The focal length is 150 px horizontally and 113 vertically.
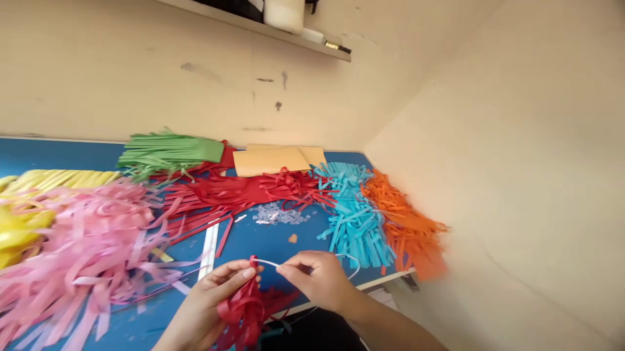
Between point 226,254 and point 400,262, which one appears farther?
point 400,262

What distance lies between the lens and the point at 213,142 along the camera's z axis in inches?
20.13

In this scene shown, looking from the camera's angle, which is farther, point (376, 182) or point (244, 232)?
point (376, 182)

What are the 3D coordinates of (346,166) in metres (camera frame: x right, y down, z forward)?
(0.123, -0.046, 0.636)

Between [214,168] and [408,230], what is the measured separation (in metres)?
0.625

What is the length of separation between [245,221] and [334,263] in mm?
261

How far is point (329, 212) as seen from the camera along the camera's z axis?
1.505 feet

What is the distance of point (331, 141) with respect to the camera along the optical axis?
637mm

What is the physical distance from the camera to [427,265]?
17.86 inches

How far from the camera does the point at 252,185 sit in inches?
17.75

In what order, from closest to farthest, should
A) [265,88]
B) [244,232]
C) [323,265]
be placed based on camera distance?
[323,265], [244,232], [265,88]

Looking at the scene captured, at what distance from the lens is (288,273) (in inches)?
8.48

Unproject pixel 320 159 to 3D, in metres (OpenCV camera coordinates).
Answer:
(0.016, -0.088, 0.643)

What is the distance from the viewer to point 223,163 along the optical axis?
19.00 inches

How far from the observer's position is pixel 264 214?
1.342 ft

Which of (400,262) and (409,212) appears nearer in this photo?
(400,262)

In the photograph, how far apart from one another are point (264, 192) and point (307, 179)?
0.146 m

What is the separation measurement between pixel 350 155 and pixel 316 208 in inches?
16.46

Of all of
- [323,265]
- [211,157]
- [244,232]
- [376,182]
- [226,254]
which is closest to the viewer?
[323,265]

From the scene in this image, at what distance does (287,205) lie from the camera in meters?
0.445

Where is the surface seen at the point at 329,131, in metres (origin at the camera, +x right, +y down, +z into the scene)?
(0.049, -0.223, 0.585)

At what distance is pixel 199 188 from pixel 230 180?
80 mm

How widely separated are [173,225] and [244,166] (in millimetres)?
247
